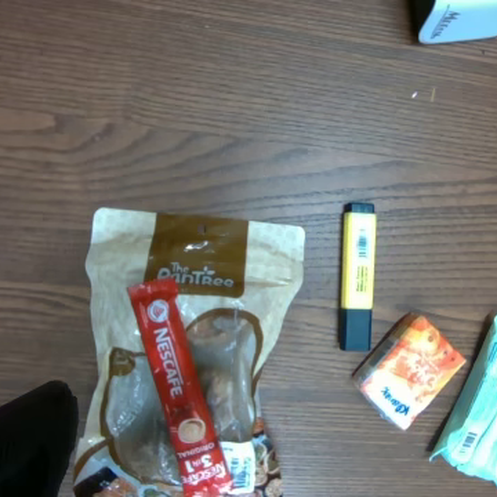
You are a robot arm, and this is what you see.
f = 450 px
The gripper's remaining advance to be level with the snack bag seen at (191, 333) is 19 centimetres.
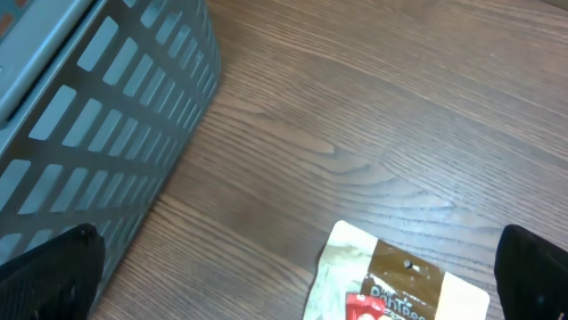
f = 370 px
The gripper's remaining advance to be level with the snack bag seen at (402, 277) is 17 centimetres.
